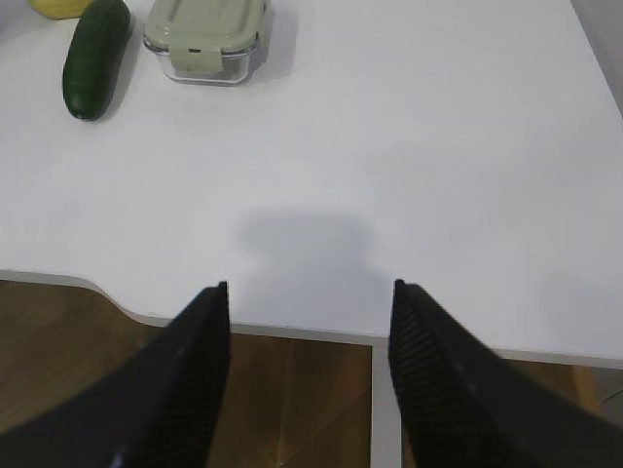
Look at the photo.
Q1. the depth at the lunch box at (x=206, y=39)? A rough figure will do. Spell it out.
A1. four hundred twenty-one millimetres

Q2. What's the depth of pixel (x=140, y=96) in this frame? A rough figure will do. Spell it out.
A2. four hundred fifty-eight millimetres

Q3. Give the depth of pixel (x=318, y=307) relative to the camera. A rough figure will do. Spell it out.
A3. three hundred forty millimetres

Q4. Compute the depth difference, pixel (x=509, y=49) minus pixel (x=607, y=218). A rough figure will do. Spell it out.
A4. one hundred twenty-five millimetres

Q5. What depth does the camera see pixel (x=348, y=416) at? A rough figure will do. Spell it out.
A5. one thousand sixty-eight millimetres

